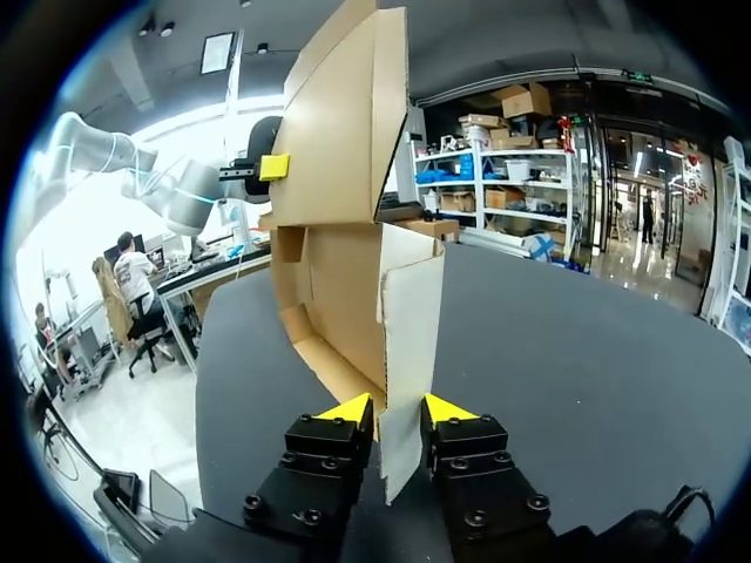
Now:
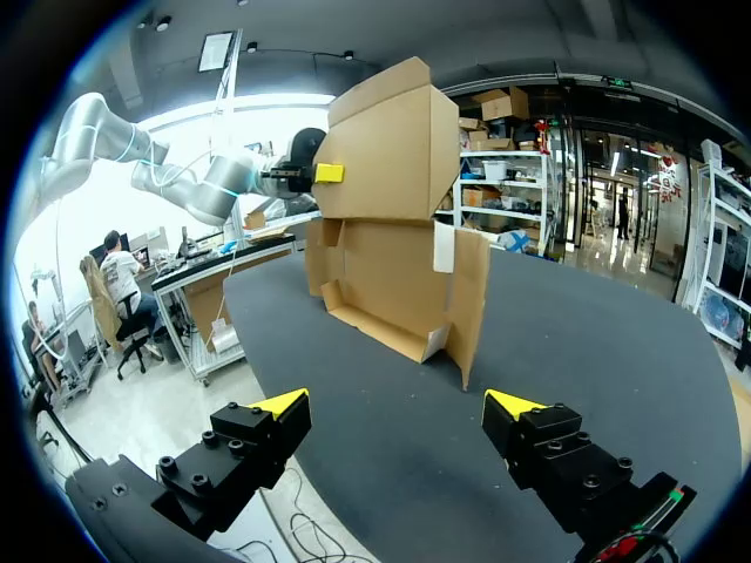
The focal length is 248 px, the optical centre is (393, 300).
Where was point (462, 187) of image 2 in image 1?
[485, 187]
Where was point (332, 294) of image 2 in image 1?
[296, 323]
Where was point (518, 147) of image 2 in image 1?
[541, 145]
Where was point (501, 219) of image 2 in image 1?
[525, 222]
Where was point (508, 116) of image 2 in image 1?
[530, 113]
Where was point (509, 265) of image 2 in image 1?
[534, 280]
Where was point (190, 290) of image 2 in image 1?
[197, 294]
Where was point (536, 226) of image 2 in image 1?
[562, 230]
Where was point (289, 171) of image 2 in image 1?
[241, 170]
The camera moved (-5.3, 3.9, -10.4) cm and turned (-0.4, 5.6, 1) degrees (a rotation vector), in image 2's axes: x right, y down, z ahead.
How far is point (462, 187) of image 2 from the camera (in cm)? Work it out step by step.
In image 1: (485, 187)
Lens distortion: too large to triangulate
Depth ≈ 284.7 cm
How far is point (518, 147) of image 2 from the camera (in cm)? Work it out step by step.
In image 1: (541, 145)
Lens distortion: too large to triangulate
Depth ≈ 204.9 cm
